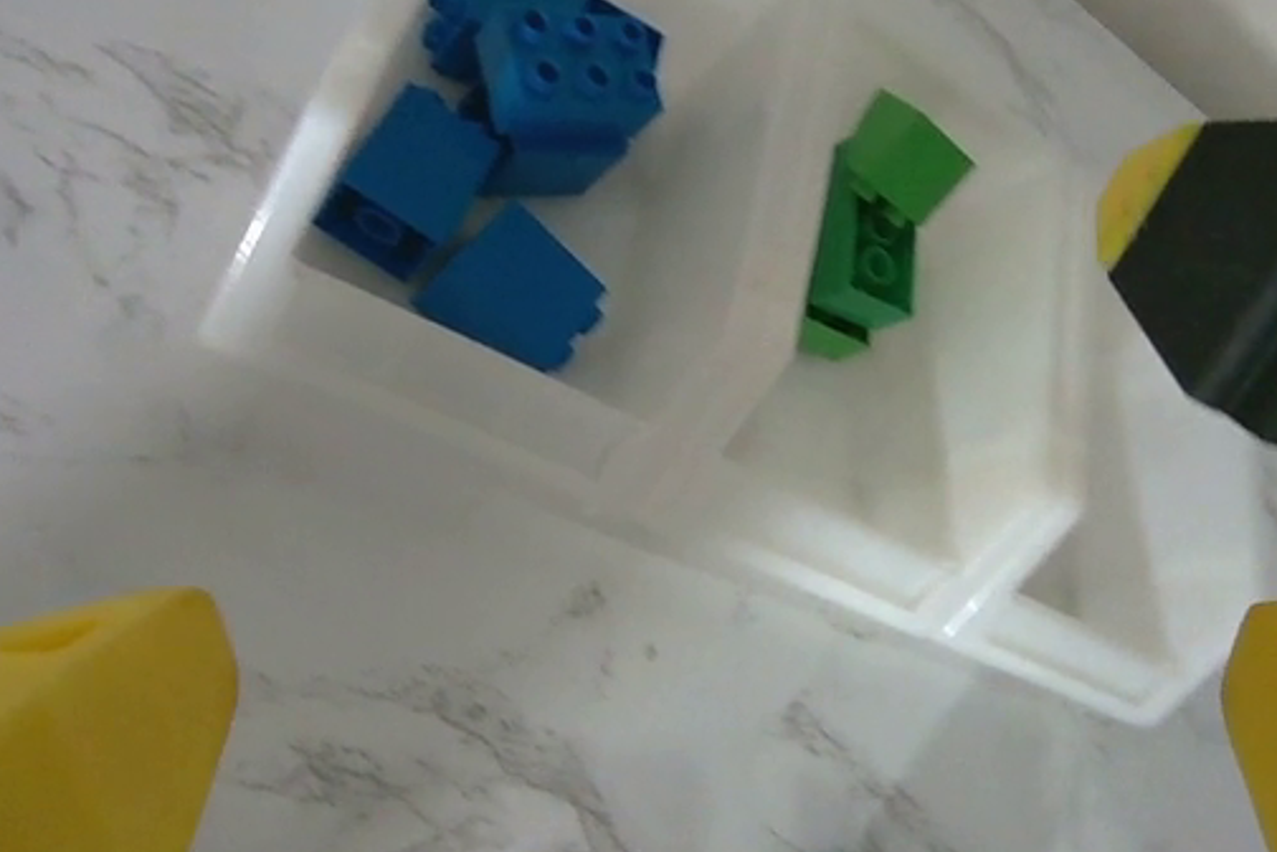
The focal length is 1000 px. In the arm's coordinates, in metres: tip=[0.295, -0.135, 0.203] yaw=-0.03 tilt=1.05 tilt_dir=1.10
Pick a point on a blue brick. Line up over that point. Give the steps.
Blue brick: at (510, 290)
Going straight down, the gripper lands at: (265, 697)
Error right in the image ~ 0.039 m
Error up in the image ~ 0.107 m
Image right, in the arm's axes = (cos(yaw), sin(yaw)) = (cos(-0.03), sin(-0.03)) = (1.000, -0.030)
Image up, in the arm's axes = (-sin(yaw), cos(yaw)) = (0.030, 1.000)
Move = error right * image right + error up * image up = 0.039 * (1.000, -0.030) + 0.107 * (0.030, 1.000) = (0.042, 0.106) m
Goal = tip + move = (0.295, -0.135) + (0.042, 0.106) = (0.337, -0.029) m
Distance to move = sqrt(0.042**2 + 0.106**2) = 0.114 m
Already lined up (within 0.02 m)? 0.114 >= 0.02, so no
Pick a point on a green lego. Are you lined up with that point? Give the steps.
Green lego: at (900, 153)
Going straight down, the gripper lands at: (265, 697)
Error right in the image ~ 0.152 m
Error up in the image ~ 0.174 m
Image right, in the arm's axes = (cos(yaw), sin(yaw)) = (cos(-0.03), sin(-0.03)) = (1.000, -0.030)
Image up, in the arm's axes = (-sin(yaw), cos(yaw)) = (0.030, 1.000)
Move = error right * image right + error up * image up = 0.152 * (1.000, -0.030) + 0.174 * (0.030, 1.000) = (0.157, 0.169) m
Goal = tip + move = (0.295, -0.135) + (0.157, 0.169) = (0.452, 0.034) m
Distance to move = sqrt(0.157**2 + 0.169**2) = 0.231 m
Lined up (within 0.02 m)? 0.231 >= 0.02, so no
